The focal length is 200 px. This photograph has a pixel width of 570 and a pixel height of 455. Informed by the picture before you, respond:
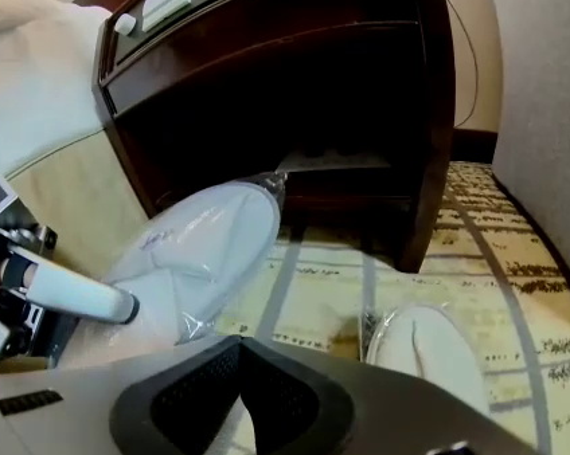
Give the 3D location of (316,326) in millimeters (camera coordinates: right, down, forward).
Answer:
(43, 123, 244)

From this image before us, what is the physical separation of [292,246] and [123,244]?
357 millimetres

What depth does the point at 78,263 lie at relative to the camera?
24.7 centimetres

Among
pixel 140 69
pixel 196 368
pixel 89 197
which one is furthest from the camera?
pixel 89 197

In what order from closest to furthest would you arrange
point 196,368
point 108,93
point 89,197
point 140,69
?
point 196,368, point 140,69, point 108,93, point 89,197

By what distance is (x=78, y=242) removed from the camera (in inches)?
9.76

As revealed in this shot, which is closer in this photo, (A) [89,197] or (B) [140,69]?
(B) [140,69]

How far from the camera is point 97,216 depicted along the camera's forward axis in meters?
0.285

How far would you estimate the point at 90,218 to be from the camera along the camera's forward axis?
0.887 feet

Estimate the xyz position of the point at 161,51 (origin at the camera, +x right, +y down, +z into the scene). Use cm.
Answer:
(-14.9, -23.9, 18.8)

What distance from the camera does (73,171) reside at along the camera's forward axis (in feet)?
0.755

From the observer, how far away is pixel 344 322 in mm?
244

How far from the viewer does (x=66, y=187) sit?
0.221 meters

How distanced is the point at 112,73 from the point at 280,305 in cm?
45.8

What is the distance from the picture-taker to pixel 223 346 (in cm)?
8.8

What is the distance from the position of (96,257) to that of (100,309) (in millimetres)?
319

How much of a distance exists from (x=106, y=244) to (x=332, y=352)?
0.434 metres

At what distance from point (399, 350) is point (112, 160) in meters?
0.528

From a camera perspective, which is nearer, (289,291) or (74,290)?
(74,290)

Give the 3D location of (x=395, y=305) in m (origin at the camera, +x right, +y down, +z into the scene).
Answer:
(0.150, 0.100, 0.254)

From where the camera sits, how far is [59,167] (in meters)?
0.205

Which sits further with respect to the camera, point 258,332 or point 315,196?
point 315,196

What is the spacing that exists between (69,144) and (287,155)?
435mm
